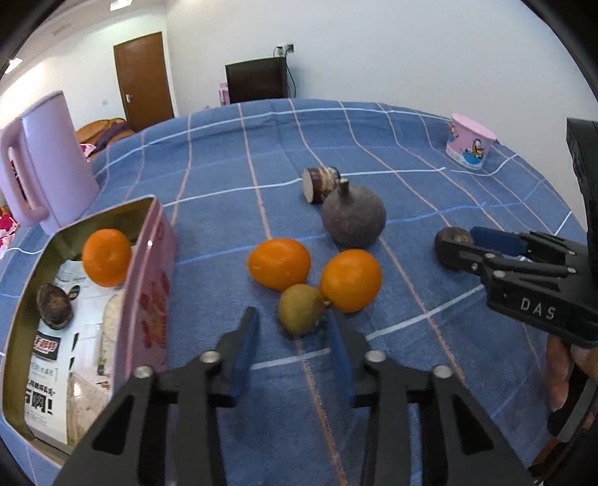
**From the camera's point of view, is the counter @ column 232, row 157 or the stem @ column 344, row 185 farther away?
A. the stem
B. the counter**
B

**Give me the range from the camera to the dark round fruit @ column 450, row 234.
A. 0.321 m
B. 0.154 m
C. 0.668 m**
B

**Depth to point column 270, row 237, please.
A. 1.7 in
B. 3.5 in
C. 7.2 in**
C

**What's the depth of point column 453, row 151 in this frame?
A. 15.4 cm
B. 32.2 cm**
B

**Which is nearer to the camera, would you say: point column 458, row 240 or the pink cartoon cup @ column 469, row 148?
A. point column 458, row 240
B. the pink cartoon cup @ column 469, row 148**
A

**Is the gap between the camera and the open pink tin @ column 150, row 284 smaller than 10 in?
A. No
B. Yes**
B

